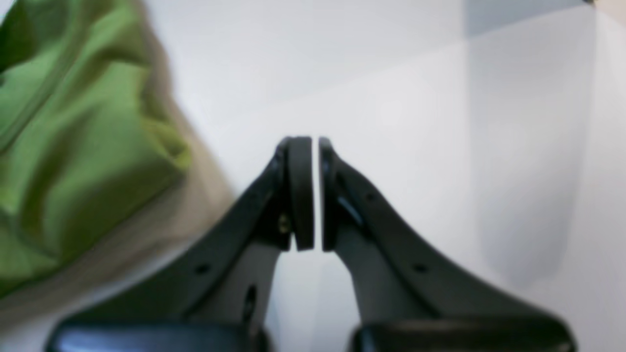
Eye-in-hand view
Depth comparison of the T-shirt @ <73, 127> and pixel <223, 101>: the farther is pixel <223, 101>.
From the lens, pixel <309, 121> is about 191 mm away.
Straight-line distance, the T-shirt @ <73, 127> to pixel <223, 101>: 87 mm.
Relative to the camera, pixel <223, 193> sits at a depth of 174 mm.
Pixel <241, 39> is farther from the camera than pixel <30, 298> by 54 mm.
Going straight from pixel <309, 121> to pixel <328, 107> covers 18 mm.
